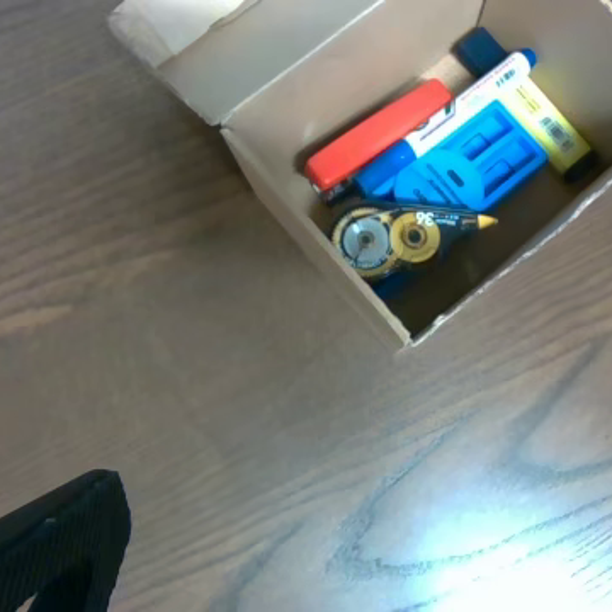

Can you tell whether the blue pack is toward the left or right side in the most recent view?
right
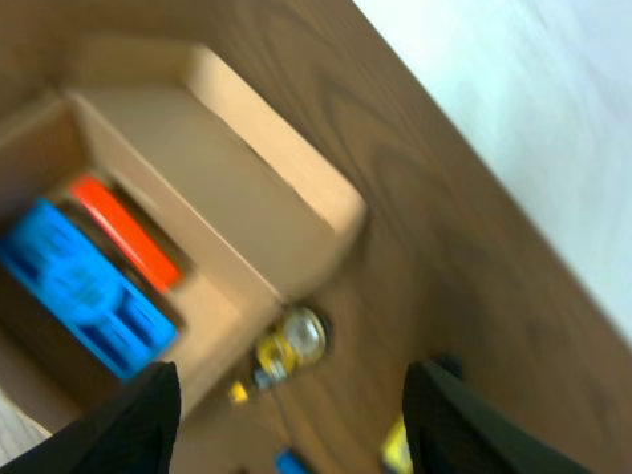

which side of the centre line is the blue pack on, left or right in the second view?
left
